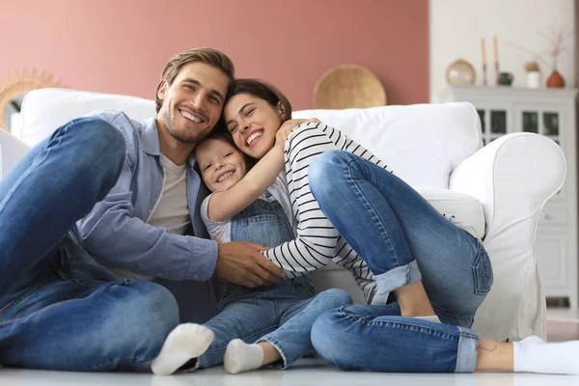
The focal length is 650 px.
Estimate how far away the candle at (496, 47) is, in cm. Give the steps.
Opposite edges: (495, 35), (496, 62)
Actual size ≈ 20.9 cm
Size in pixels = √((496 − 495)² + (62 − 35)²) = 27 px
Distance from the camera = focal length × actual size ÷ size in pixels = 650 × 20.9 ÷ 27 = 503.1 cm
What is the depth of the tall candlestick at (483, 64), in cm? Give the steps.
Opposite edges: (483, 37), (485, 85)
Actual size ≈ 36.9 cm
Size in pixels = √((485 − 483)² + (85 − 37)²) = 48 px
Distance from the camera = focal length × actual size ÷ size in pixels = 650 × 36.9 ÷ 48 = 499.7 cm
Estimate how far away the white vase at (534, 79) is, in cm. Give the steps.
Opposite edges: (533, 71), (533, 88)
Actual size ≈ 12.9 cm
Size in pixels = 88 − 71 = 17 px
Distance from the camera = focal length × actual size ÷ size in pixels = 650 × 12.9 ÷ 17 = 493.2 cm
